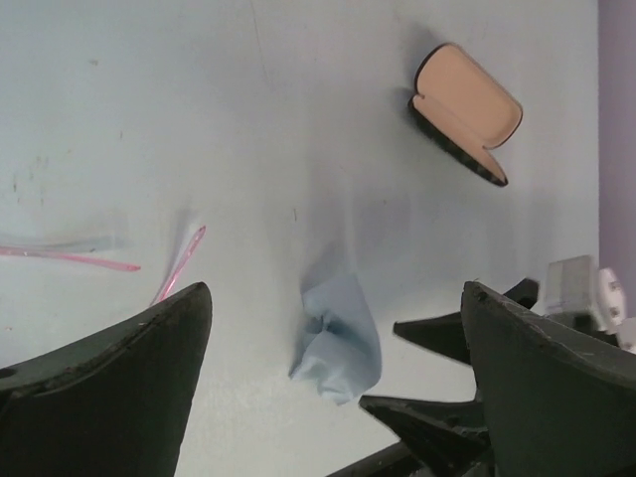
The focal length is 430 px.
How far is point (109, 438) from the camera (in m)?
0.083
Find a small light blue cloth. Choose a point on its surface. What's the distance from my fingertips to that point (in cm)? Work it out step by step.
Where the fingertips would meet: pixel (335, 291), depth ≈ 14.9 cm
Small light blue cloth: pixel (339, 362), depth ≈ 37.5 cm
Ahead = object depth − fingertip depth = 37.5 − 14.9 = 22.6 cm
Right of the fingertips ≈ 0.1 cm
Down from the fingertips ≈ 9.0 cm
Straight-line distance = √(ahead² + right² + down²) = √(22.6² + 0.1² + 9.0²) = 24.3 cm
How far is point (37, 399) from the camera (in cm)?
6.3
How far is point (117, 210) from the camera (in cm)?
27.6
